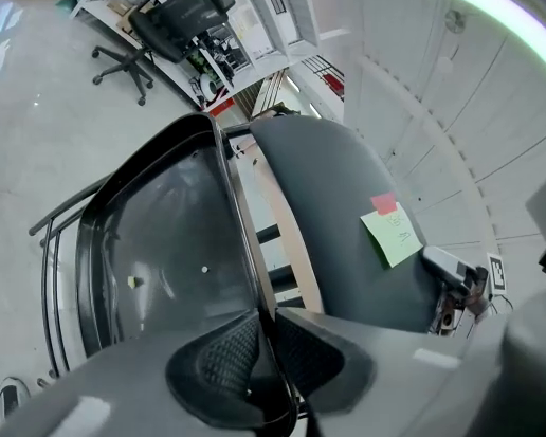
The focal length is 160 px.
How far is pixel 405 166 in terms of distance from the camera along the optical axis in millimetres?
2536

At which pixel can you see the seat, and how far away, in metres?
(329, 208), 0.226 metres

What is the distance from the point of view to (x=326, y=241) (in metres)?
0.213

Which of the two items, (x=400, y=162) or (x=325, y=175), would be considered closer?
(x=325, y=175)

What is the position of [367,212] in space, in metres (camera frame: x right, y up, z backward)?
(0.139, 0.011, -0.218)

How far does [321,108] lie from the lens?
469.8 cm

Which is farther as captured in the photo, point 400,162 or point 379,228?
point 400,162

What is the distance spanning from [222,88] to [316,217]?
2569 millimetres

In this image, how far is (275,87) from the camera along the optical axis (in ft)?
16.358

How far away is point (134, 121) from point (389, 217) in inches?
59.84

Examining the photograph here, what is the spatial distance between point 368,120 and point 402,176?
4.684ft

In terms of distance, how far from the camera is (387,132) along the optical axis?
263.1cm

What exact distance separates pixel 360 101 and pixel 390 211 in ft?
13.521

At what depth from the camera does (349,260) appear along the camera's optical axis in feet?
0.633

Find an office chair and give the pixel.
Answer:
[128,64]

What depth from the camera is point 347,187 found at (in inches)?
9.19

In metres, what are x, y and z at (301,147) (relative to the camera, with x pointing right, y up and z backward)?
(0.047, 0.119, -0.258)

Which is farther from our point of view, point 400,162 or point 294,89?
point 294,89

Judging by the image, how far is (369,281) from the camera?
0.586ft
